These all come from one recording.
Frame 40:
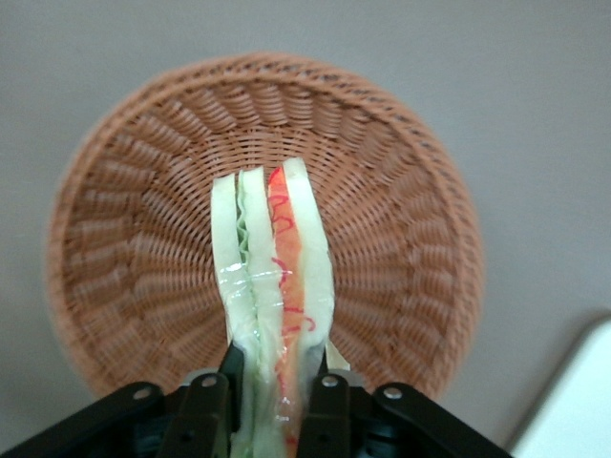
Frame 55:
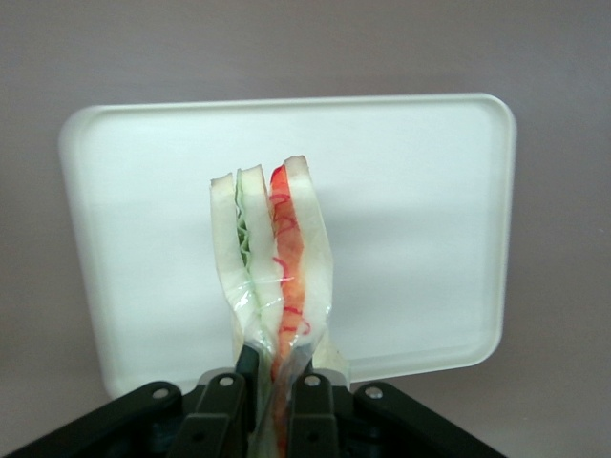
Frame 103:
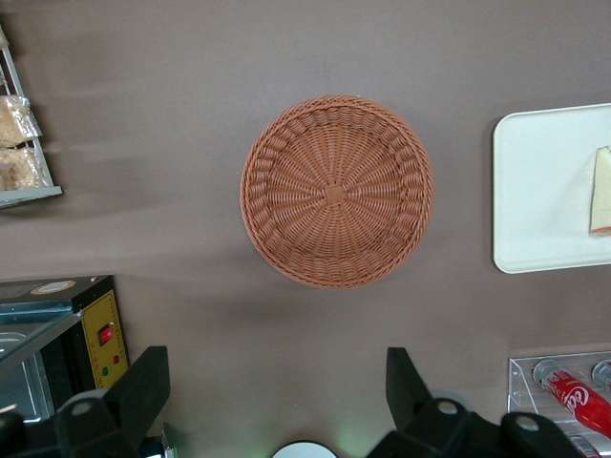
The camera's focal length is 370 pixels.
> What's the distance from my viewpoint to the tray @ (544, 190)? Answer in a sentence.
The scene depth at the tray @ (544, 190) is 60.6 cm.
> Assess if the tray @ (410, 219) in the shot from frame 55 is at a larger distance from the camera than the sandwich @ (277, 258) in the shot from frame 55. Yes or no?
Yes
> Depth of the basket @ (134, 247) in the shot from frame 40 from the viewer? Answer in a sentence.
The basket @ (134, 247) in the shot from frame 40 appears at a camera distance of 28.7 cm.
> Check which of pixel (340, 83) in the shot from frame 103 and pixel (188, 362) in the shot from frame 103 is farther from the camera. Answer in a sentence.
Comparing how far pixel (340, 83) in the shot from frame 103 and pixel (188, 362) in the shot from frame 103 are from the camera, the farther is pixel (188, 362) in the shot from frame 103.
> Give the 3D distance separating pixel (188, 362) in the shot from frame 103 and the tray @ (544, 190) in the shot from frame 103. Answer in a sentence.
The direct distance between pixel (188, 362) in the shot from frame 103 and the tray @ (544, 190) in the shot from frame 103 works out to 68.3 cm.
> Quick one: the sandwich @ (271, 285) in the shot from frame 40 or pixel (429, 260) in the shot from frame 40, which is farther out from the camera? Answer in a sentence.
Of pixel (429, 260) in the shot from frame 40 and the sandwich @ (271, 285) in the shot from frame 40, the more remote from the camera is pixel (429, 260) in the shot from frame 40.
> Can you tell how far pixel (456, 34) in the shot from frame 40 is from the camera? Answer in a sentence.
Relative to the camera, pixel (456, 34) in the shot from frame 40 sits at a depth of 27.4 cm.
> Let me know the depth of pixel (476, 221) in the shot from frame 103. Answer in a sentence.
Looking through the camera, pixel (476, 221) in the shot from frame 103 is about 61.9 cm away.
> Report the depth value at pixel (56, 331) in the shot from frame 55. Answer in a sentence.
Measured from the camera, pixel (56, 331) in the shot from frame 55 is 32.0 cm away.
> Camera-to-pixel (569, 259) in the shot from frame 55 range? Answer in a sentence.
Pixel (569, 259) in the shot from frame 55 is at a depth of 38.0 cm.
